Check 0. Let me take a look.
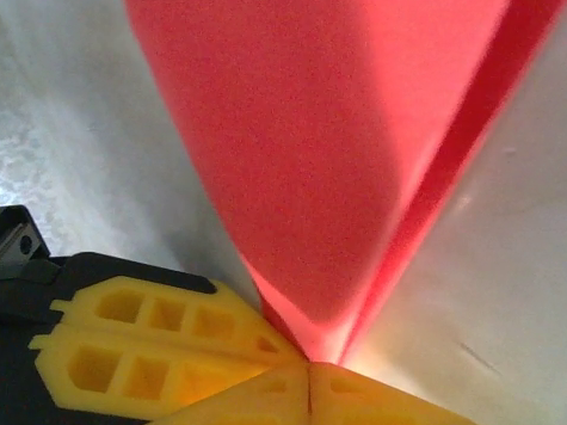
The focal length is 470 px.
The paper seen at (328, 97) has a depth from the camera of 3 inches.
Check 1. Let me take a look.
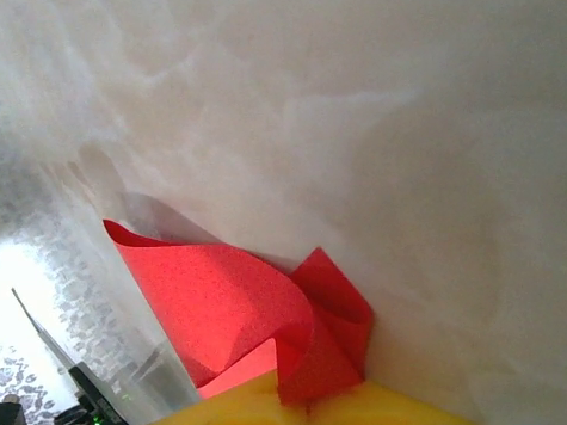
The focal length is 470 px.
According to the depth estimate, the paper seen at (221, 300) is 4 inches from the camera.
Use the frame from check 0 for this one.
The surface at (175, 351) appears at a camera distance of 4 inches.
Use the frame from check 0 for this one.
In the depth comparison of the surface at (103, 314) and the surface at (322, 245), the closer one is the surface at (322, 245).
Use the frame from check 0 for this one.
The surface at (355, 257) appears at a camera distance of 4 inches.
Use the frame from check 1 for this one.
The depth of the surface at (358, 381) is 3 inches.
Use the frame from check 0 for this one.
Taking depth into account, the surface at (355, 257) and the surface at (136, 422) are 2 inches apart.
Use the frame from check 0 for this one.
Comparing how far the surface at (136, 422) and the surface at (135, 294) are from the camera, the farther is the surface at (135, 294).
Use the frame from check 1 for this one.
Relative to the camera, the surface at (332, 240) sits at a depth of 3 inches.
